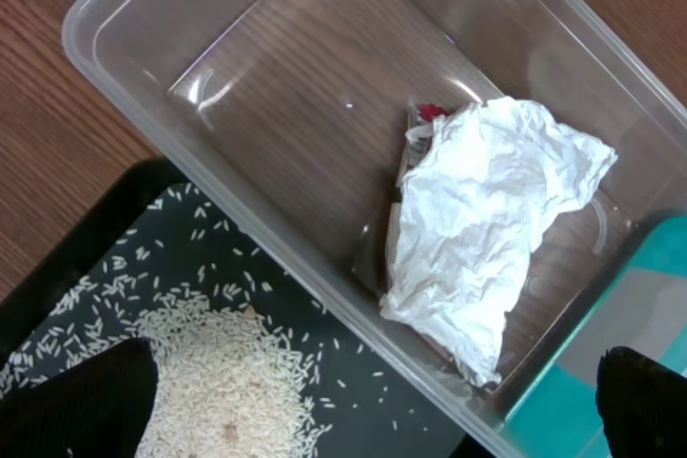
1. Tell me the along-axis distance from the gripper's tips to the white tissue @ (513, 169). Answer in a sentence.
Moving straight along its axis, the tool tip reaches the level of the white tissue @ (513, 169) after 18.6 cm.
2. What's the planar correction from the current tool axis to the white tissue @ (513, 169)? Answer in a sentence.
Aligning the claw with the white tissue @ (513, 169) in gripper coordinates takes 8.0 cm right and 3.2 cm down.
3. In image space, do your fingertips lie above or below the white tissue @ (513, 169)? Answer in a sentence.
In the 2D image, the fingertips are below the white tissue @ (513, 169).
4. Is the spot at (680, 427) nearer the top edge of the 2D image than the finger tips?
No.
